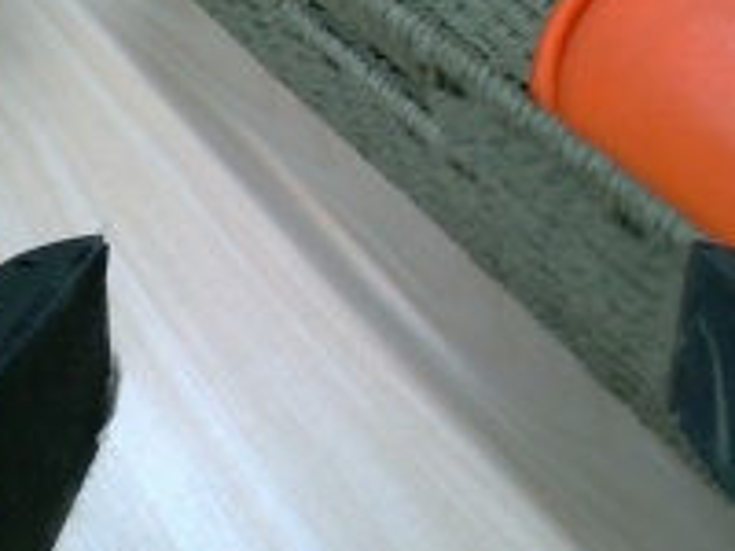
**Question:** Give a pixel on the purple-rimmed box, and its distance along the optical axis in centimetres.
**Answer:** not in the image

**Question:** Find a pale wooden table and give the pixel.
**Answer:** x=141, y=336

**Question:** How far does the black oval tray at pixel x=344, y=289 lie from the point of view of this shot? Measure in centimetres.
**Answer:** not found

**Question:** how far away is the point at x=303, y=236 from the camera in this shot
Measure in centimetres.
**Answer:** 30.5

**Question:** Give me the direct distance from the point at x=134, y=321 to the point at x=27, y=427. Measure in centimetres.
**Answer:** 24.5

